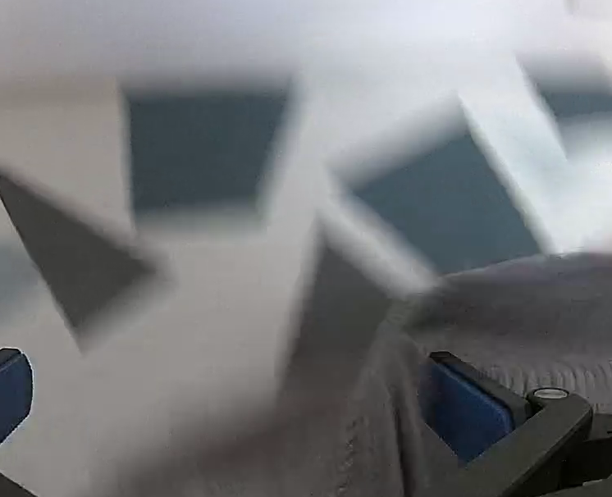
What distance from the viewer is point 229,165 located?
0.320m

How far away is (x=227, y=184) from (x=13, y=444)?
168 mm

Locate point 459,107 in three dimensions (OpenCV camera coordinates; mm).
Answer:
(101, -89, 378)

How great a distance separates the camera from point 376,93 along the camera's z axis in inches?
14.79

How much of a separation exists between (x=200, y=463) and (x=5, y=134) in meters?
0.225

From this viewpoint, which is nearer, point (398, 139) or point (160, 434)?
point (160, 434)

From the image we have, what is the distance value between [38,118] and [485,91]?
0.290m

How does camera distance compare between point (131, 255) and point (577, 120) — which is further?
point (577, 120)

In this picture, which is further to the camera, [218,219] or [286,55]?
[286,55]

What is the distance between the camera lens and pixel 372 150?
339 mm

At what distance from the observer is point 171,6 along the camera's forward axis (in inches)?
12.79

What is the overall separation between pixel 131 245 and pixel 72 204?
0.043 meters

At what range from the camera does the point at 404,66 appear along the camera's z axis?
15.23 inches

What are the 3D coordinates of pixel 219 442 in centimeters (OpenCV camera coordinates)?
(-3.1, 7.3, 21.9)

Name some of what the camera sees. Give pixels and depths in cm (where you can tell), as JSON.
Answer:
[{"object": "floor covering", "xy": [206, 153], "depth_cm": 32.4}, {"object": "grey knitted garment", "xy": [590, 325]}]

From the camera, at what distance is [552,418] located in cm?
9.1

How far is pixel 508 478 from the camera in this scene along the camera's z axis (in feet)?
0.247

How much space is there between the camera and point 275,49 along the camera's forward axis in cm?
36.0
